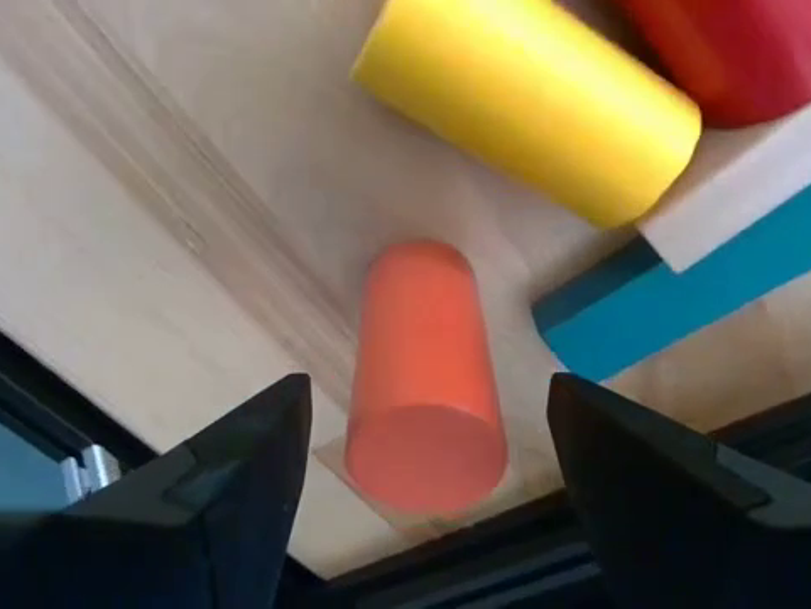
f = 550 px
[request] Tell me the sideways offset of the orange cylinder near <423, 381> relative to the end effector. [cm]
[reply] left 0.4 cm
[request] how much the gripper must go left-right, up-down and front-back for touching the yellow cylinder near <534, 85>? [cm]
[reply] right 1.3 cm, up 5.7 cm and back 0.2 cm
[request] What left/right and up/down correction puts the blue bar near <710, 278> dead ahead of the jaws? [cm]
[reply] right 6.2 cm and up 1.8 cm
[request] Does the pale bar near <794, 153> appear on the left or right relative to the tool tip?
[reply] right
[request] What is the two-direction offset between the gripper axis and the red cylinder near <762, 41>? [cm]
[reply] right 4.9 cm and up 6.4 cm
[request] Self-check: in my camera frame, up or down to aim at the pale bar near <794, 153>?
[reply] up
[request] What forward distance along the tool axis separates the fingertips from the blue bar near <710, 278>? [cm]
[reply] 2.0 cm
